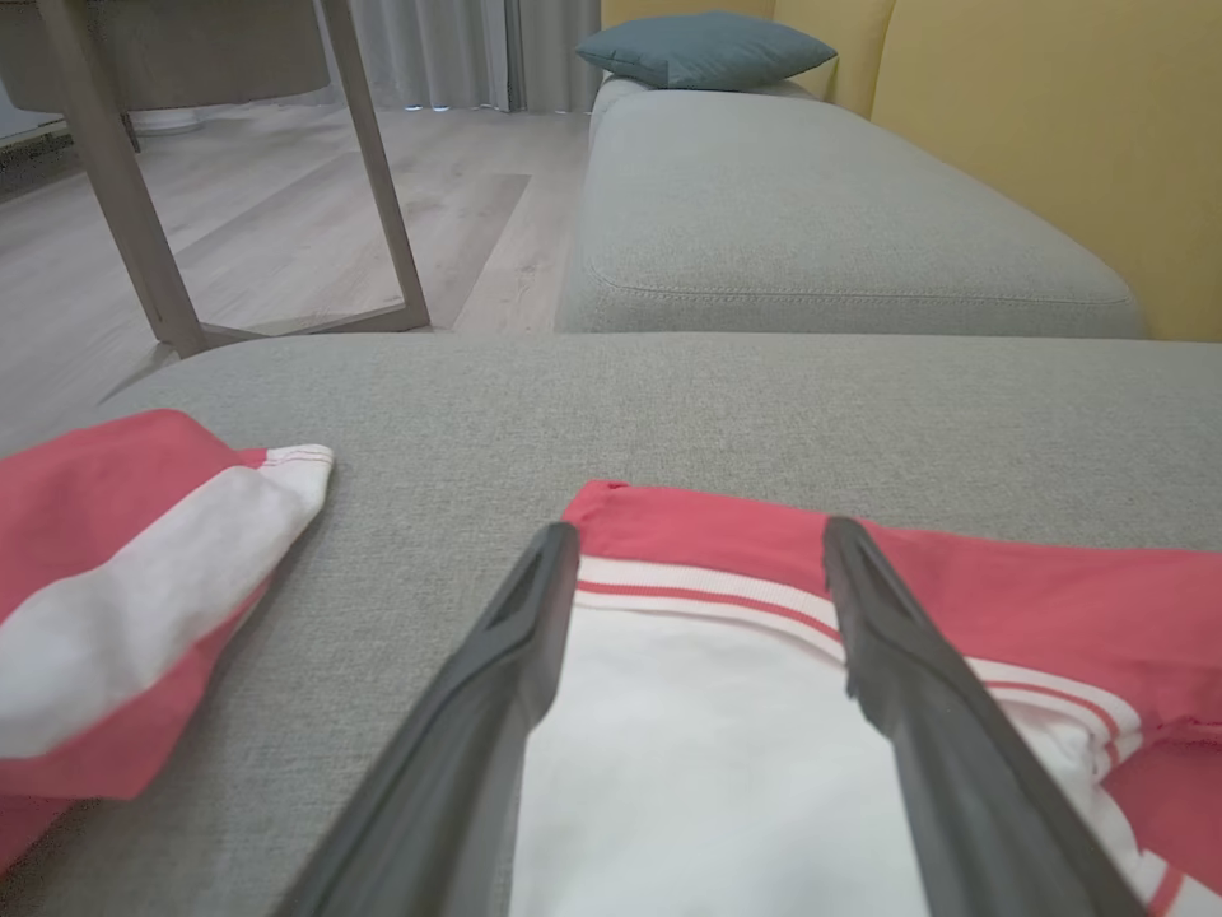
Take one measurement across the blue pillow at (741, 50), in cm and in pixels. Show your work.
Real size ≈ 65.4 cm
Opposite edges: (575, 50), (835, 50)
Size in the image = 835 - 575 = 260 px
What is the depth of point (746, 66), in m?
1.42
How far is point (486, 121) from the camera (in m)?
2.89
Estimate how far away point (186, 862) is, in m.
0.14
